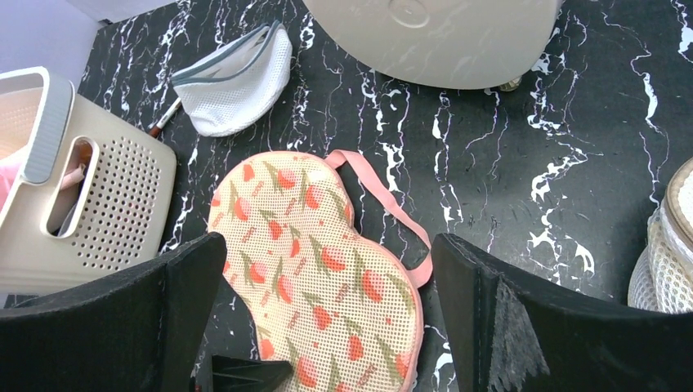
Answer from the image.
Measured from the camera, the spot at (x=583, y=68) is 35.9 cm away.
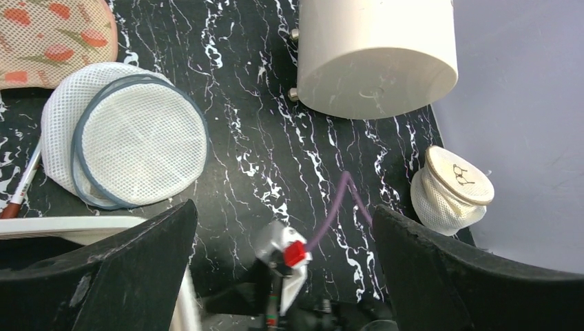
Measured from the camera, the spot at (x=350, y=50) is 37.0 cm away.
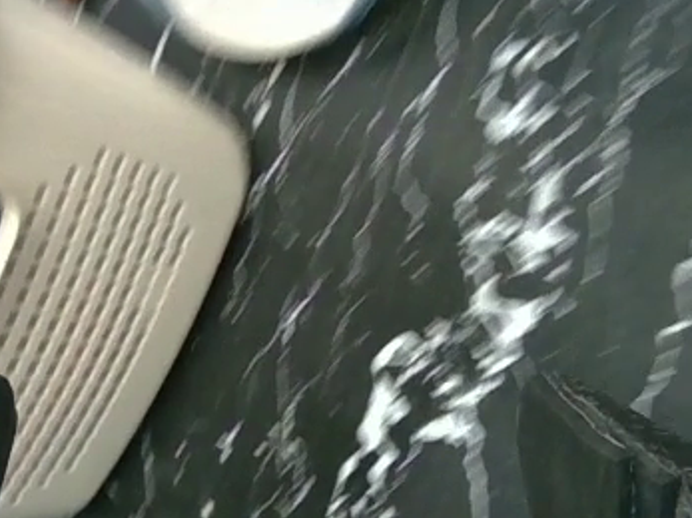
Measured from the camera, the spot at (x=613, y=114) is 33.7 cm away.
